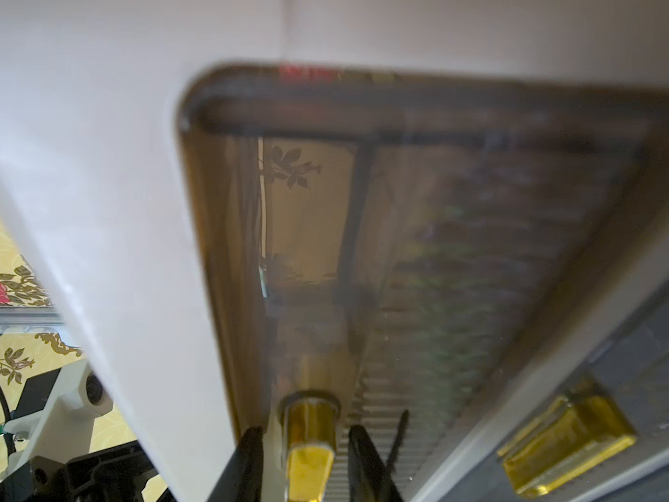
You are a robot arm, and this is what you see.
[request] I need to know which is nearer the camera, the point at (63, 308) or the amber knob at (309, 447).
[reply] The point at (63, 308) is closer to the camera.
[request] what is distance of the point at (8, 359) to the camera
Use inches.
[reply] About 23.9 inches.
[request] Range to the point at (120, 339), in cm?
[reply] The point at (120, 339) sits about 6.5 centimeters away.
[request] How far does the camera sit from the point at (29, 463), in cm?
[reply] Its depth is about 13.6 centimeters.
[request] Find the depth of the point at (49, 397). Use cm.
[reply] It's roughly 17.7 centimeters from the lens.
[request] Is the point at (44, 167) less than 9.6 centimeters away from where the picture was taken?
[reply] yep
